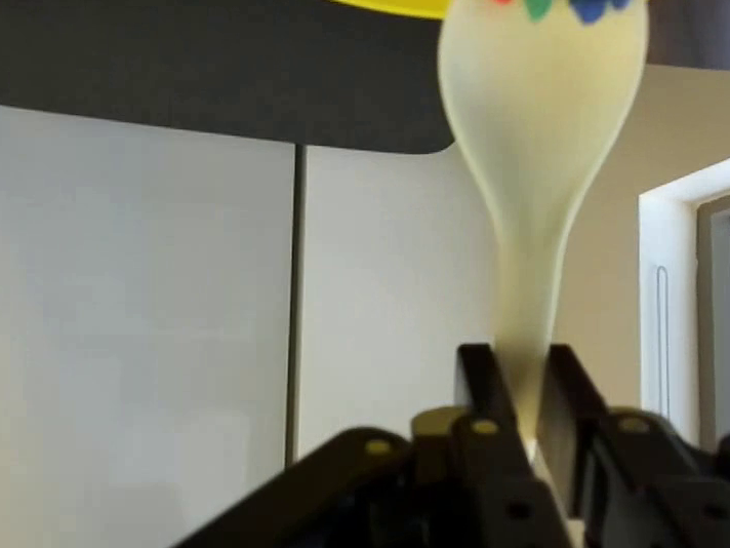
**Question:** what's the real distance the spot at pixel x=700, y=526 to the spot at pixel x=118, y=283
Measure in metres. Leave out the unit.
**Answer:** 1.51

**Question:** How far does the camera sit from the white spoon at x=541, y=146, in metres? Leave out the unit. Write "missing" for anything that's not in the picture.
**Answer:** 0.15

